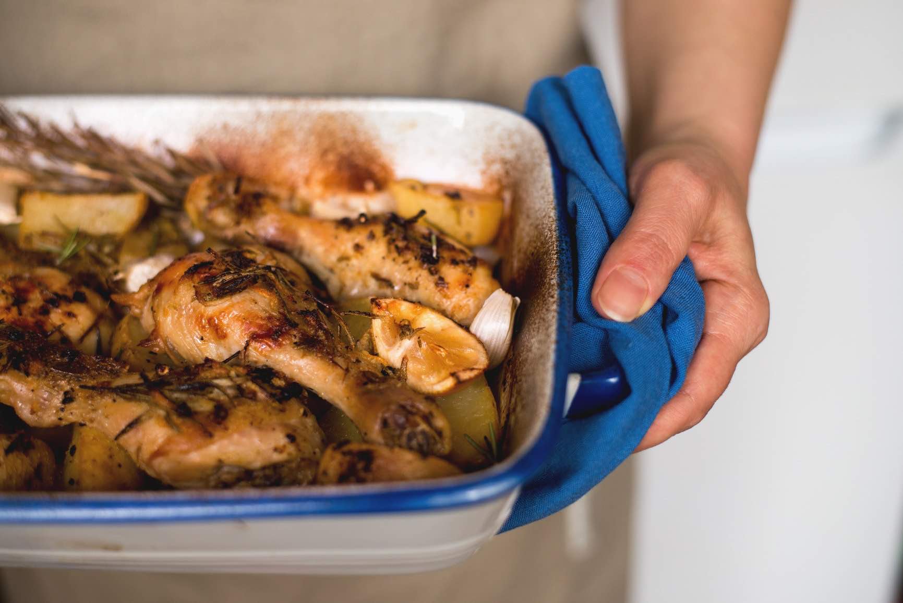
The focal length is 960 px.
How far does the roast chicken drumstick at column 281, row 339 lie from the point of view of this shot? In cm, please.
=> 34.4 cm
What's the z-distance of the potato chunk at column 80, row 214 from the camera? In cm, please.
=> 41.9 cm
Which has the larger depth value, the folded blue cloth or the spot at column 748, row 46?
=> the spot at column 748, row 46
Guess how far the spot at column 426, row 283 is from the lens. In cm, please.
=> 38.3 cm
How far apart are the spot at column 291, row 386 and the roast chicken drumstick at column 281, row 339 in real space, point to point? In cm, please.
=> 1.7 cm
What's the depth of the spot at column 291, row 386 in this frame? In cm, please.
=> 34.2 cm
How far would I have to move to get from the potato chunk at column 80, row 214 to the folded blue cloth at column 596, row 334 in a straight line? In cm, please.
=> 23.1 cm
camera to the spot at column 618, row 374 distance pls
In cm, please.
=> 33.5 cm
